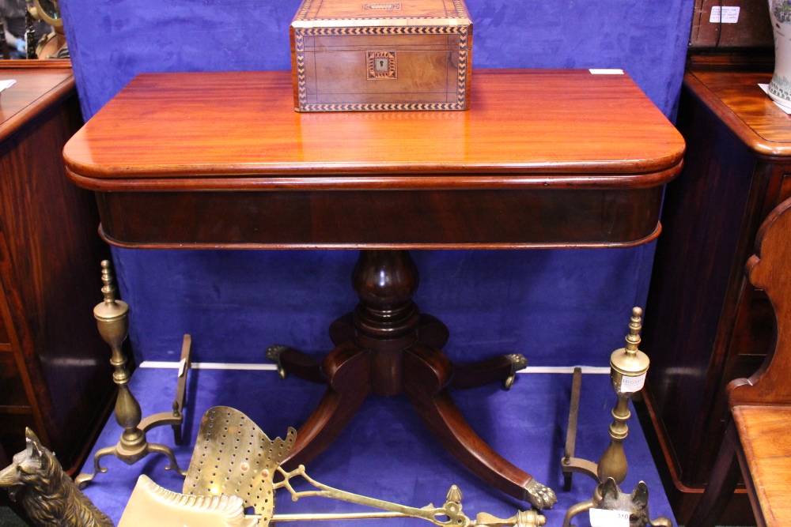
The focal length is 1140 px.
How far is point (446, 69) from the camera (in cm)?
179.6
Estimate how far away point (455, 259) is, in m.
2.363
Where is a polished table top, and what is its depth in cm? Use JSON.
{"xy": [377, 165], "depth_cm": 163.6}
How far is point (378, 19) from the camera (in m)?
1.768
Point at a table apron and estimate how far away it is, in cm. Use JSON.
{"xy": [384, 217], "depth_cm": 169.5}
